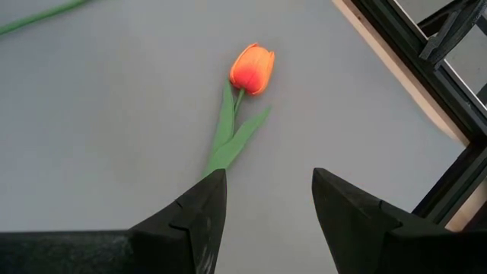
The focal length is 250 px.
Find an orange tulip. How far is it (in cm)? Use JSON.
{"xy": [251, 67], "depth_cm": 21.2}
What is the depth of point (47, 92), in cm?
20.6
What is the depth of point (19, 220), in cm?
19.2
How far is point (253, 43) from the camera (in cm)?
23.8
